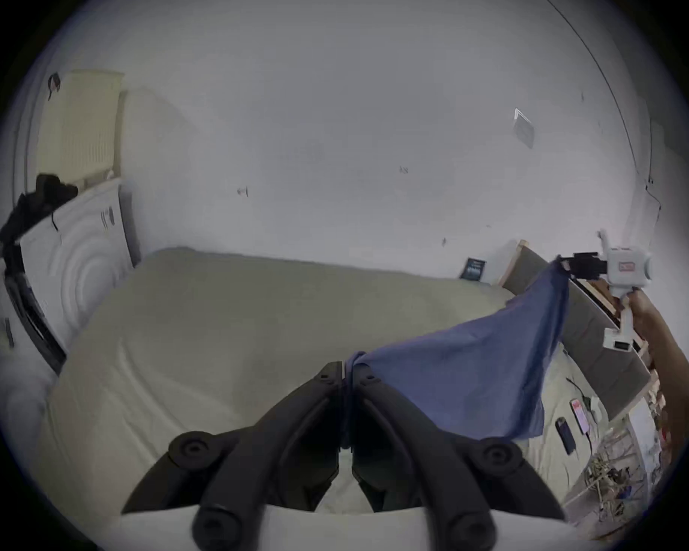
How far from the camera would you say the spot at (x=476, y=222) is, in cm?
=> 97.7cm
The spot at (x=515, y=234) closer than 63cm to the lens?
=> no
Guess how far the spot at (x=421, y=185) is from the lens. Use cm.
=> 84.4cm
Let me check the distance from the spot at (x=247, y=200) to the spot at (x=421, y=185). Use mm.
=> 741mm
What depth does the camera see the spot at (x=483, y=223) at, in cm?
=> 98.3cm
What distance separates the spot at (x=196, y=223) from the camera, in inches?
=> 30.6in
